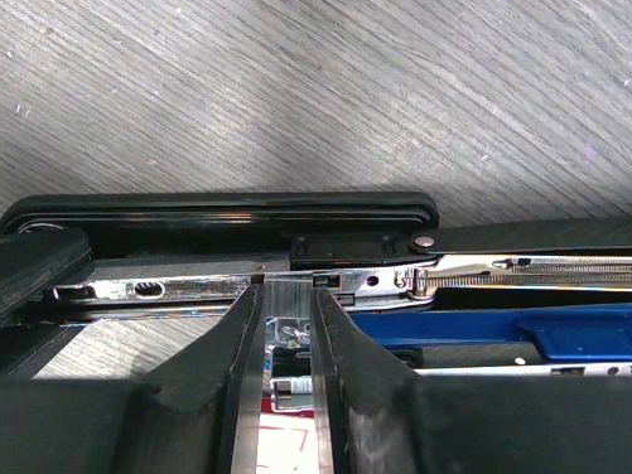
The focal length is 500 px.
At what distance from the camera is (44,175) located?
169 mm

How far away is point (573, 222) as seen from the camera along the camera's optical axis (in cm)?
16.8

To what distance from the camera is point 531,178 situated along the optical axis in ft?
0.556

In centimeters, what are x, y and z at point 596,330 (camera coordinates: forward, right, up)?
(17.7, 9.8, -3.3)

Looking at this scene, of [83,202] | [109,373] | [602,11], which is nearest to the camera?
[602,11]

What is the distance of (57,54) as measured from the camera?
15.1 cm

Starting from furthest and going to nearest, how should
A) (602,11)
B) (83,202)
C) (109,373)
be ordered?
(109,373) → (83,202) → (602,11)

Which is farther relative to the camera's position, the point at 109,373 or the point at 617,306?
the point at 109,373

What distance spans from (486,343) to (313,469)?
0.328 feet

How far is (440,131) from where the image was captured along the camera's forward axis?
16.2 cm

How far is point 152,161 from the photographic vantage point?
6.55 inches

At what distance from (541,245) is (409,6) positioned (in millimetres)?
82

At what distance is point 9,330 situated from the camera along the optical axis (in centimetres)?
14.8

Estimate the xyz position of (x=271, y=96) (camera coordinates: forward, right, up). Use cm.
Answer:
(15.7, -1.4, 4.5)

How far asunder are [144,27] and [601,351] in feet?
0.594

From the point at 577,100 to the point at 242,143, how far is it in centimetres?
10.7

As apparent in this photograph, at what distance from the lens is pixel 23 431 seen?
31mm

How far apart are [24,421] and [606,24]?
0.569 feet

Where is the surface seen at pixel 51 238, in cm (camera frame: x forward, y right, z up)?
(15.7, -8.6, -0.1)

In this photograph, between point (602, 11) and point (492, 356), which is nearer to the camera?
point (602, 11)

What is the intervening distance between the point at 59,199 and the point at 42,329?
4.6 cm

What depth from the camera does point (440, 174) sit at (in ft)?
0.554

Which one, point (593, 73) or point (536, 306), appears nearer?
point (593, 73)
